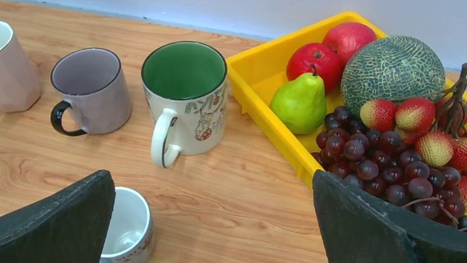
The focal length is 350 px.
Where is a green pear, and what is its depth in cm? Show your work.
Position in the image: (298, 102)
Edges: (286, 83), (321, 122)
Size in the image = sqrt((321 - 286)**2 + (122 - 83)**2) = 52 px
Physical size ~ 6.9 cm
Distance from the camera = focal length * physical size / size in the image = 350 * 6.9 / 52 = 46.4 cm
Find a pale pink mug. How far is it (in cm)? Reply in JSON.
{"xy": [15, 87], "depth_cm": 47.3}
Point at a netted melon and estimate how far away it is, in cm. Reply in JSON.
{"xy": [395, 71], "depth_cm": 39.3}
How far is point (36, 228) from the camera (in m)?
0.086
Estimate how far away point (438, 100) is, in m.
0.396
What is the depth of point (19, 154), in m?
0.468
